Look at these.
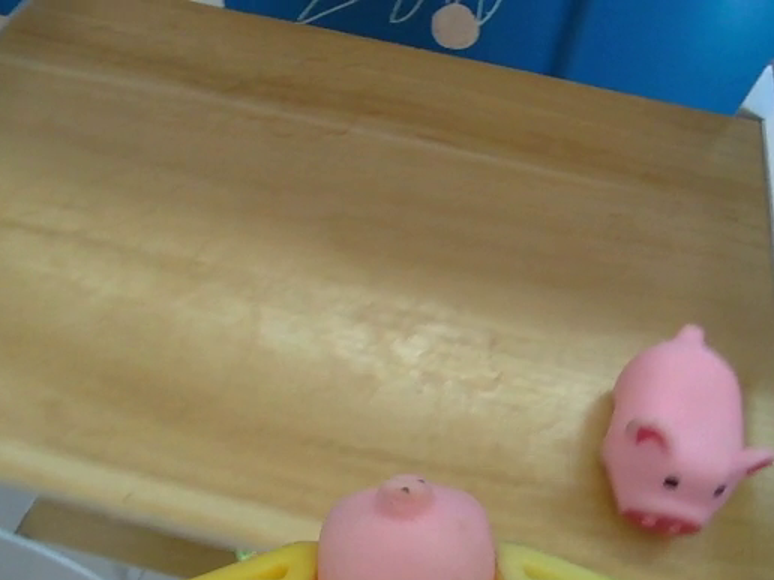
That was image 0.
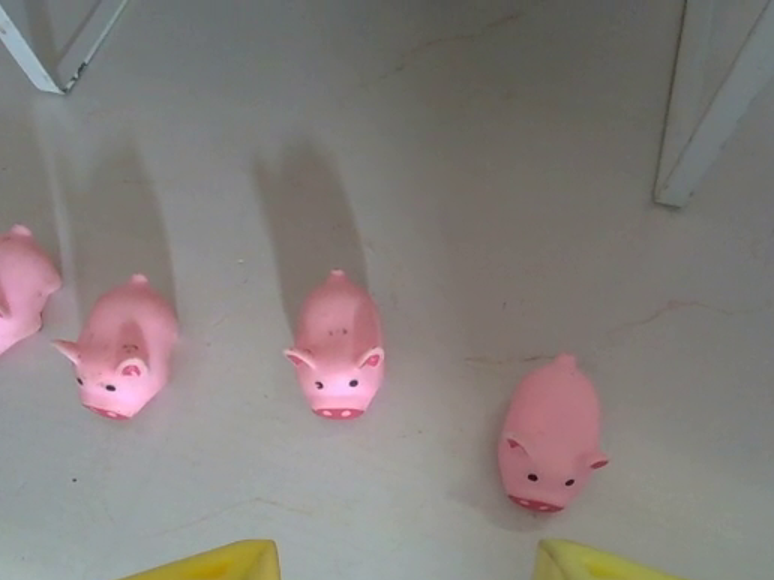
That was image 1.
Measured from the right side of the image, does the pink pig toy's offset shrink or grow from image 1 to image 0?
Shrink.

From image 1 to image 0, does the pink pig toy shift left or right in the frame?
Right.

